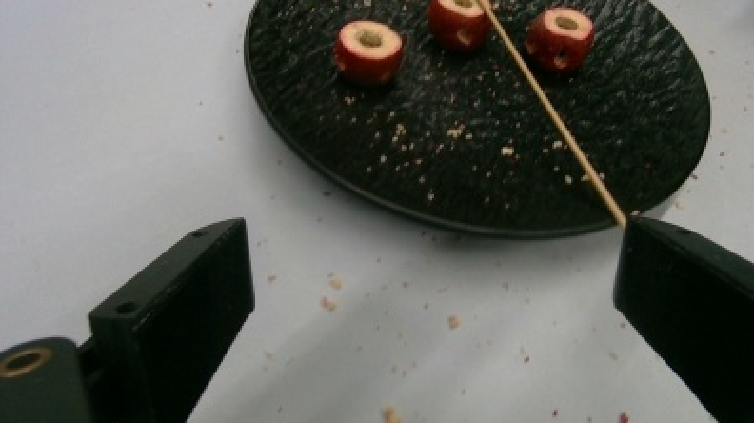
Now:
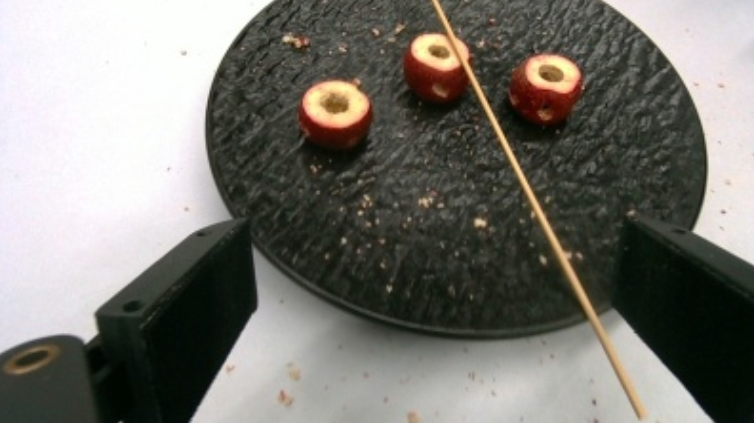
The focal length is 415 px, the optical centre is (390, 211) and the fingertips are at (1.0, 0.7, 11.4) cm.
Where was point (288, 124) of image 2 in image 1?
[321, 62]
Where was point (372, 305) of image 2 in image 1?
[415, 208]
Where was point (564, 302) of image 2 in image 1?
[591, 210]
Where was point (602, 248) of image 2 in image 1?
[621, 171]
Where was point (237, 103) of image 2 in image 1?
[272, 40]
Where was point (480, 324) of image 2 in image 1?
[517, 226]
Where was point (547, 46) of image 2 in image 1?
[558, 6]
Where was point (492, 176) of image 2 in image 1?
[514, 114]
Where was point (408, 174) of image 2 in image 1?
[436, 110]
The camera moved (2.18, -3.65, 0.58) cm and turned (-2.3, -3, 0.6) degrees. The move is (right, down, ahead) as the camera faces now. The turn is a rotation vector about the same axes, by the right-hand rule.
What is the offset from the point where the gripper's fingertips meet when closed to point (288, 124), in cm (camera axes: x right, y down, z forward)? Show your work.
In image 1: (321, 62)
Lens distortion: small
Without the rotation = (321, 62) rotated by (2.3, 3, -0.6) degrees = (341, 45)
Shift in y = 45 - 124 = -79 px
Pixels from centre = 45 - 211 = -166 px
Depth = (focal length · move down - pixels from centre · move ahead) / shift = (415 · (-3.65) - (-166) · 0.58) / (-79) = (-1514.75 - (-96.28)) / (-79) = -1418.47 / (-79) = 18.0 cm
Right of the camera = (x - centre x) · depth / focal length = (288 - 390) · 18.0 / 415 = -4.4 cm
Down from the camera = (y - centre y) · depth / focal length = (124 - 211) · 18.0 / 415 = -3.8 cm
From the fingertips = (right, down, depth) - fingertips = (-4.4, -3.8, 18.0) - (1.0, 0.7, 11.4) = (-5.4, -4.5, 6.6) cm
If I closed now, would that point be between the fingertips? no
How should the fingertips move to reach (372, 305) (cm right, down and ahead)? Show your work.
In image 1: (415, 208)
Lens distortion: small
Without the rotation = (415, 208) rotated by (2.3, 3, -0.6) degrees = (437, 191)
Shift in y = 191 - 305 = -114 px
Pixels from centre = 191 - 211 = -20 px
Depth = (focal length · move down - pixels from centre · move ahead) / shift = (415 · (-3.65) - (-20) · 0.58) / (-114) = (-1514.75 - (-11.6)) / (-114) = -1503.15 / (-114) = 13.2 cm
Right of the camera = (x - centre x) · depth / focal length = (372 - 390) · 13.2 / 415 = -0.6 cm
Down from the camera = (y - centre y) · depth / focal length = (305 - 211) · 13.2 / 415 = 3.0 cm
From the fingertips = (right, down, depth) - fingertips = (-0.6, 3.0, 13.2) - (1.0, 0.7, 11.4) = (-1.6, 2.3, 1.8) cm
If I closed now, would that point be between the fingertips? no
